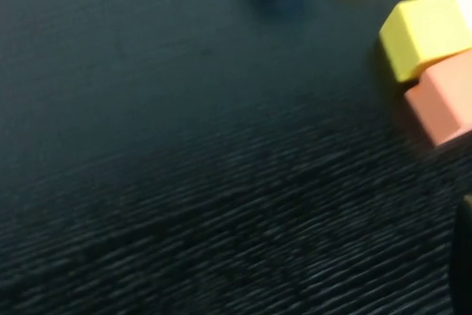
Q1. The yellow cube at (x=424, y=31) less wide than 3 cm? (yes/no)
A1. no

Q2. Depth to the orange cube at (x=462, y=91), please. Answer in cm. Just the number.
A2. 29.7

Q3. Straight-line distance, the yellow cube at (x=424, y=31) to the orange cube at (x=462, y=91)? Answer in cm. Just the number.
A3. 3.8

